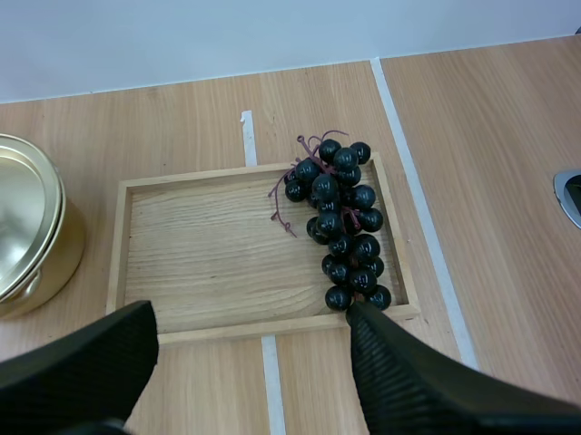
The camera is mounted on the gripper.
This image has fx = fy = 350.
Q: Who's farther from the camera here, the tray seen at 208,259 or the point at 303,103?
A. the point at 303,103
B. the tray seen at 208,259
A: A
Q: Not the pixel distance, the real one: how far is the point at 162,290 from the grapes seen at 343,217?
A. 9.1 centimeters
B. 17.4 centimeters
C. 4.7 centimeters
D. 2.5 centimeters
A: B
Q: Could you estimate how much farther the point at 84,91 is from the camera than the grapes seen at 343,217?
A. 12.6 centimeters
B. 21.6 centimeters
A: A
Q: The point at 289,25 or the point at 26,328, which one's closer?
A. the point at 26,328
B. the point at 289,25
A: A
